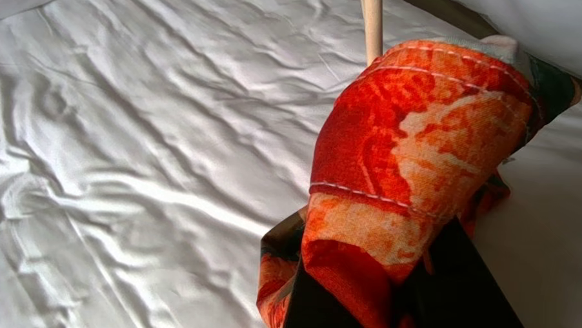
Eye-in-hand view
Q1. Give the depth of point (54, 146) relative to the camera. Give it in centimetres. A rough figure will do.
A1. 54 centimetres

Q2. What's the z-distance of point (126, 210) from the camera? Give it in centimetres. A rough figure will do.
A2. 47 centimetres

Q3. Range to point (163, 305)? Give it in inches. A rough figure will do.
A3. 16 inches

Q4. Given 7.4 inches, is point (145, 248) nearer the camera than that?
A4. no

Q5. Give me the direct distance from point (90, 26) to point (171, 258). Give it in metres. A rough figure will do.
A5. 0.45 metres

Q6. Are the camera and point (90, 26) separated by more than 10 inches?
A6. yes

